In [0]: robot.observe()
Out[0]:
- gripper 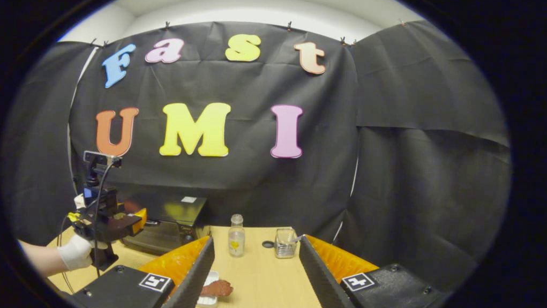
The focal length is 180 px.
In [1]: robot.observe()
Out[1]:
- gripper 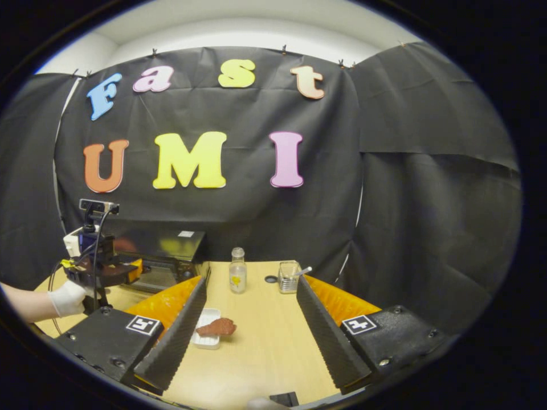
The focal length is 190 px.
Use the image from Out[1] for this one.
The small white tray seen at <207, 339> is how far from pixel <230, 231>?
roughly 582 mm
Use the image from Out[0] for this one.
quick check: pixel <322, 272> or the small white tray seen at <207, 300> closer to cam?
pixel <322, 272>
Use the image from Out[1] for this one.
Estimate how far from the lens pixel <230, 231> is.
roughly 841 mm
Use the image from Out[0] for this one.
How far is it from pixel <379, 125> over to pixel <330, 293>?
roughly 933 mm
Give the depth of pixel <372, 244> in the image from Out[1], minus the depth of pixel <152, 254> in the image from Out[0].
446 mm
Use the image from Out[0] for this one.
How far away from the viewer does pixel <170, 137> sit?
roughly 749 mm
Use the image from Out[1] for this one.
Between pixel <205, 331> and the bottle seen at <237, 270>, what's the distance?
roughly 249 mm
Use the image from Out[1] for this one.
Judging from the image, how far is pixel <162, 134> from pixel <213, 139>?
roughly 262 mm
